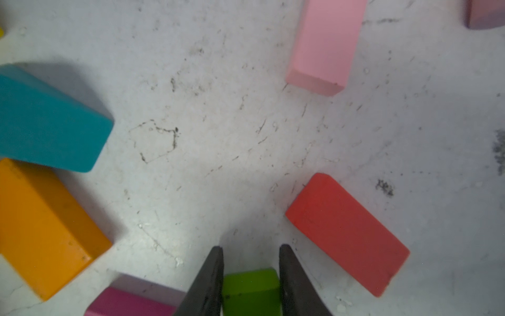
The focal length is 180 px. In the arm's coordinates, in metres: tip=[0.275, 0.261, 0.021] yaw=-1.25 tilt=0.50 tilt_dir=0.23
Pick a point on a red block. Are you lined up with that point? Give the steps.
Red block: at (327, 214)
Spot straight below the gripper: (247, 248)
Error right in the picture ≈ 0.040 m
Error up in the picture ≈ 0.022 m
Picture right, in the arm's axes = (cos(yaw), sin(yaw)) = (cos(-1.25), sin(-1.25)) = (0.315, -0.949)
Picture up, in the arm's axes = (-sin(yaw), cos(yaw)) = (0.949, 0.315)
Move = error right × picture right + error up × picture up = 0.040 × (0.315, -0.949) + 0.022 × (0.949, 0.315) = (0.033, -0.031) m
Target = tip + move = (0.275, 0.261) + (0.033, -0.031) = (0.308, 0.230) m
Distance to move = √(0.033² + (-0.031)²) = 0.045 m
Lined up (within 0.02 m)? 0.045 ≥ 0.02, so no
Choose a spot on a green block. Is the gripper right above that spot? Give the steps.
Green block: at (251, 294)
Spot straight below the gripper: (247, 248)
Error right in the picture ≈ 0.001 m
Error up in the picture ≈ -0.013 m
Picture right, in the arm's axes = (cos(yaw), sin(yaw)) = (cos(-1.25), sin(-1.25)) = (0.315, -0.949)
Picture up, in the arm's axes = (-sin(yaw), cos(yaw)) = (0.949, 0.315)
Move = error right × picture right + error up × picture up = 0.001 × (0.315, -0.949) + (-0.013) × (0.949, 0.315) = (-0.012, -0.005) m
Target = tip + move = (0.275, 0.261) + (-0.012, -0.005) = (0.263, 0.256) m
Distance to move = √((-0.012)² + (-0.005)²) = 0.013 m
Lined up (within 0.02 m)? 0.013 < 0.02, so yes
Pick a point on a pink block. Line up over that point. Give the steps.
Pink block: at (332, 19)
Spot straight below the gripper: (247, 248)
Error right in the picture ≈ 0.043 m
Error up in the picture ≈ 0.112 m
Picture right, in the arm's axes = (cos(yaw), sin(yaw)) = (cos(-1.25), sin(-1.25)) = (0.315, -0.949)
Picture up, in the arm's axes = (-sin(yaw), cos(yaw)) = (0.949, 0.315)
Move = error right × picture right + error up × picture up = 0.043 × (0.315, -0.949) + 0.112 × (0.949, 0.315) = (0.120, -0.006) m
Target = tip + move = (0.275, 0.261) + (0.120, -0.006) = (0.395, 0.255) m
Distance to move = √(0.120² + (-0.006)²) = 0.120 m
Lined up before moving (within 0.02 m)? 0.120 ≥ 0.02, so no
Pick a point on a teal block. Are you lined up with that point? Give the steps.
Teal block: at (55, 133)
Spot straight below the gripper: (247, 248)
Error right in the picture ≈ -0.088 m
Error up in the picture ≈ 0.060 m
Picture right, in the arm's axes = (cos(yaw), sin(yaw)) = (cos(-1.25), sin(-1.25)) = (0.315, -0.949)
Picture up, in the arm's axes = (-sin(yaw), cos(yaw)) = (0.949, 0.315)
Move = error right × picture right + error up × picture up = -0.088 × (0.315, -0.949) + 0.060 × (0.949, 0.315) = (0.029, 0.102) m
Target = tip + move = (0.275, 0.261) + (0.029, 0.102) = (0.304, 0.363) m
Distance to move = √(0.029² + 0.102²) = 0.106 m
Lined up (within 0.02 m)? 0.106 ≥ 0.02, so no
